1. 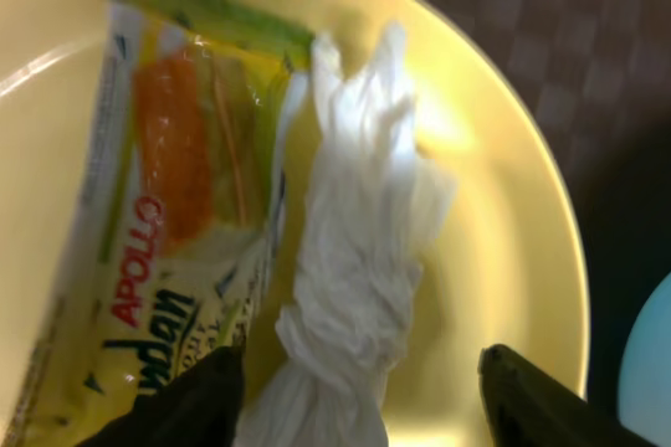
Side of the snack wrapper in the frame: left.
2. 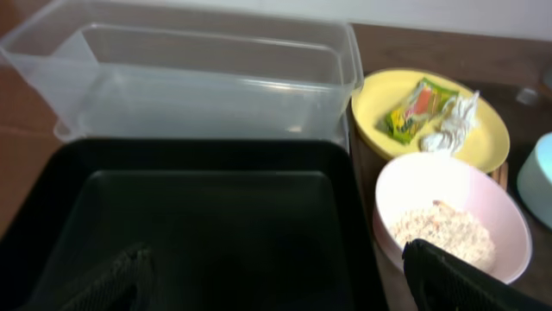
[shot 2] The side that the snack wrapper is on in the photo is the right.
